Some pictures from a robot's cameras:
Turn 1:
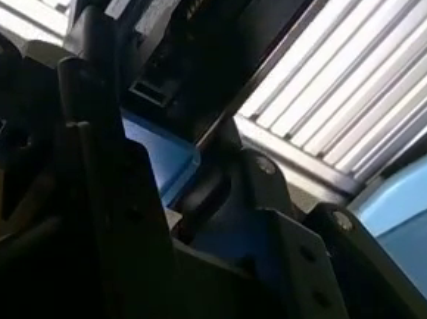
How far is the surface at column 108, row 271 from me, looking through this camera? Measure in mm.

72

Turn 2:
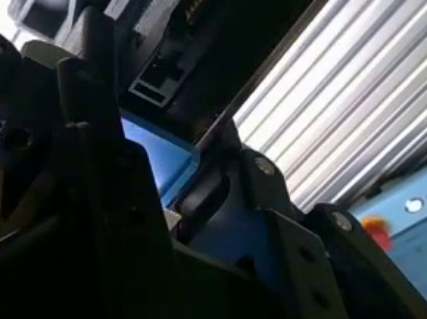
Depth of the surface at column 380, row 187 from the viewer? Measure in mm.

612

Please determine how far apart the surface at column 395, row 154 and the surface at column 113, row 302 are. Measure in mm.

566

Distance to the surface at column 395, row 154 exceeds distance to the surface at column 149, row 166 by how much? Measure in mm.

509

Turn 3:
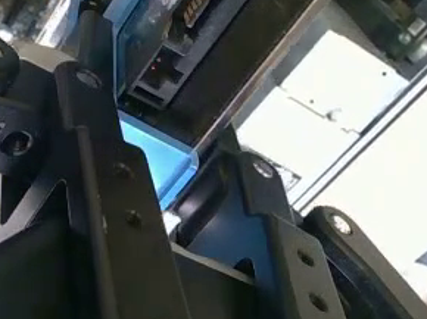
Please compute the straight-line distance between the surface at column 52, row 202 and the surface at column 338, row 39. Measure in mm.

265

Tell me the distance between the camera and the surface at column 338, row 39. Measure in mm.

329

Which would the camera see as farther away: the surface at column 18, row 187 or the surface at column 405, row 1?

surface at column 405, row 1

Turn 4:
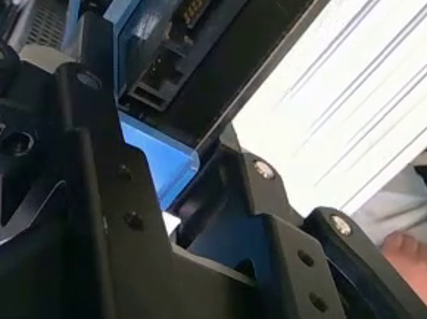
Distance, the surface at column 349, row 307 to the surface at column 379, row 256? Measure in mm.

12

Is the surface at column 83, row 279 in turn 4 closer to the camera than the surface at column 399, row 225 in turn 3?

yes

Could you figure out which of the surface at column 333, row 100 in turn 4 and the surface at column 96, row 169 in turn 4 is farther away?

surface at column 333, row 100 in turn 4

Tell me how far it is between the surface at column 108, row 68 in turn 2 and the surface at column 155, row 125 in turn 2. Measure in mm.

17

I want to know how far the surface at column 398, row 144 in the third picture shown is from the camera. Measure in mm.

595

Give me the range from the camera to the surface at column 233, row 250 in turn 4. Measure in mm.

109

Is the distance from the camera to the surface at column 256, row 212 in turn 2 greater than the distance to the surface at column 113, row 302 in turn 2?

yes

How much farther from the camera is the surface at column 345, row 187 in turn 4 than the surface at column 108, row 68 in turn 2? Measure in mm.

442

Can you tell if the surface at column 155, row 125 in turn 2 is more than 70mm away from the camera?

yes

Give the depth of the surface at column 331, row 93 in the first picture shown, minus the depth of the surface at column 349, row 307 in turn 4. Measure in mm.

417

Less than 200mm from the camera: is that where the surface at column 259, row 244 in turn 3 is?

yes

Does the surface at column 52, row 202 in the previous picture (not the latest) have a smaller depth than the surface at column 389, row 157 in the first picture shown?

yes

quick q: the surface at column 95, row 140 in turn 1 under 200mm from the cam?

yes

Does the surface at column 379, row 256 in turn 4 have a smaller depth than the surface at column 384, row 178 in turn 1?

yes

